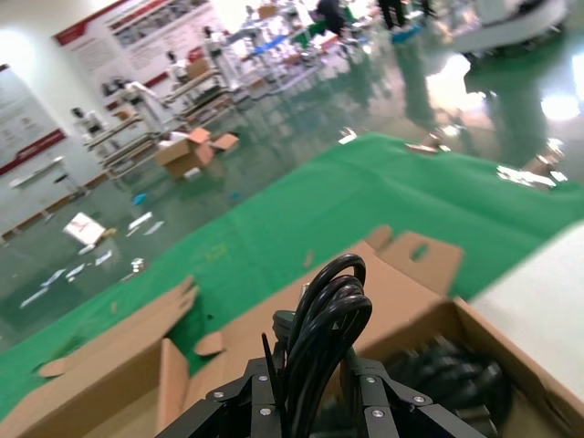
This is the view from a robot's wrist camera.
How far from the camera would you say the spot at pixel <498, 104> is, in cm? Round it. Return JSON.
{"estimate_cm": 242}
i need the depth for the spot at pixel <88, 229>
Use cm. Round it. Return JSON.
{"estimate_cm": 379}
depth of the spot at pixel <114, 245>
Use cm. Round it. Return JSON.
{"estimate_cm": 365}
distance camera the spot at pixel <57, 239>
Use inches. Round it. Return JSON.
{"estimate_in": 197}
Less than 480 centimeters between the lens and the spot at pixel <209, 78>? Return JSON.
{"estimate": false}
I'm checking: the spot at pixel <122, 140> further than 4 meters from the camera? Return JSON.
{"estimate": true}
